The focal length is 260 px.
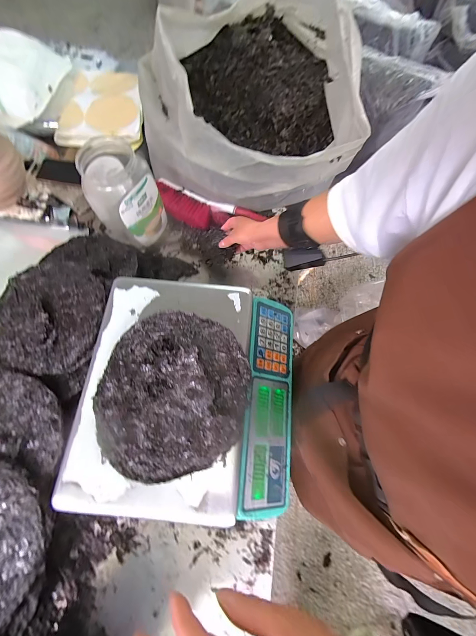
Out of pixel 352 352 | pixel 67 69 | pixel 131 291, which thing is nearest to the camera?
pixel 352 352

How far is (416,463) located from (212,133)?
55.9cm

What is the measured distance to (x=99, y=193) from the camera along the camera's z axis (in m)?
0.52

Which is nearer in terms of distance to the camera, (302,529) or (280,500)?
(280,500)

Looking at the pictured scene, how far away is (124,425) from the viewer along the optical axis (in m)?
0.33

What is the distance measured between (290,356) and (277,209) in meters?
0.45

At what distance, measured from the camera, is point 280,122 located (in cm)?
66.3

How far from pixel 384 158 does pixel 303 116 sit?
0.53 m

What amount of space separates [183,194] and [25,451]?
0.65 meters

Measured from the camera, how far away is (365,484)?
0.28m

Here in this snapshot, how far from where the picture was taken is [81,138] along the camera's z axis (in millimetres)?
753

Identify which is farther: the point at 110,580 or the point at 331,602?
the point at 331,602

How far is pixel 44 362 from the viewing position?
0.46m

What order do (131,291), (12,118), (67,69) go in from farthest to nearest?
(67,69)
(12,118)
(131,291)

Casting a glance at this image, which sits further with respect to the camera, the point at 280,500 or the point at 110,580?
the point at 110,580

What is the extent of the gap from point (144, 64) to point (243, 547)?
3.721 ft

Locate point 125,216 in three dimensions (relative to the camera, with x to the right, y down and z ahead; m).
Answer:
(-0.245, -0.220, 0.566)

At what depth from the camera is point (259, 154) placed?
1.689 ft

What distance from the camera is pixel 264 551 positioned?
47.2 centimetres

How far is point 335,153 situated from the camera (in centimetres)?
54.4

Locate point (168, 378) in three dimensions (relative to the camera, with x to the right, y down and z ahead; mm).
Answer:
(-93, 79, 348)

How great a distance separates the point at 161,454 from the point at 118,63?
1.48 metres

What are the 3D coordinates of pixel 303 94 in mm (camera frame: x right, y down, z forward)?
(170, -585, 682)
